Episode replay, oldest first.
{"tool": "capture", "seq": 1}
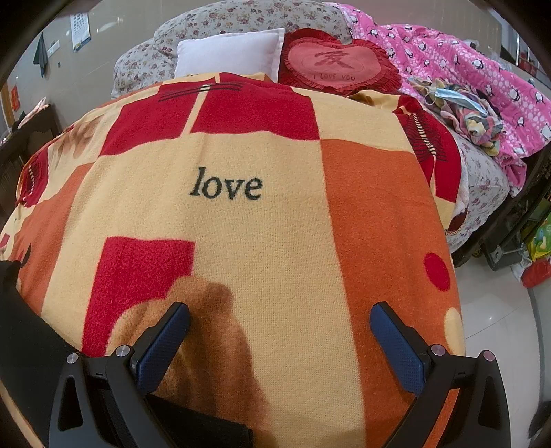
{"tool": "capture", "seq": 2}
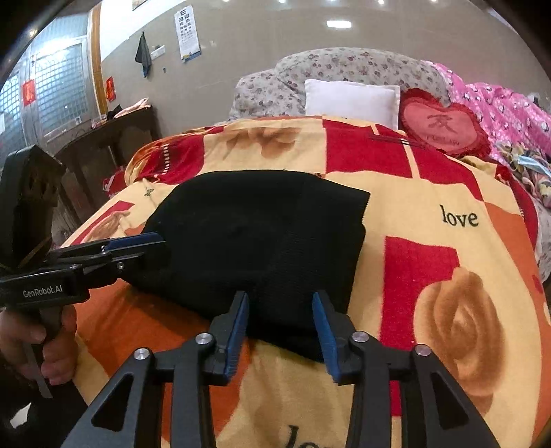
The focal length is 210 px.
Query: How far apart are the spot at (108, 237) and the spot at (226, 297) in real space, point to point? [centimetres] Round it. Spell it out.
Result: Twenty-eight centimetres
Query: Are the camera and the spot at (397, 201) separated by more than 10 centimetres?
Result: Yes
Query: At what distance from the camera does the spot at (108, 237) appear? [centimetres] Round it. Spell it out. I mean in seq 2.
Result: Twenty-six centimetres
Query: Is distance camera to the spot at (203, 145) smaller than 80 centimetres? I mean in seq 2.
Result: Yes
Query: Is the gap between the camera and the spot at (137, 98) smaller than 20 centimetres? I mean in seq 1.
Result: No
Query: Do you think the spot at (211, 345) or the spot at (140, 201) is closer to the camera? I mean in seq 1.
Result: The spot at (211, 345)
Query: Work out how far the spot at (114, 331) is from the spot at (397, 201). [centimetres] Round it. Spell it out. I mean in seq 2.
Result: Thirty-two centimetres
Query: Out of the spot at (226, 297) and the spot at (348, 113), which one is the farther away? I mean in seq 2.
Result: The spot at (348, 113)
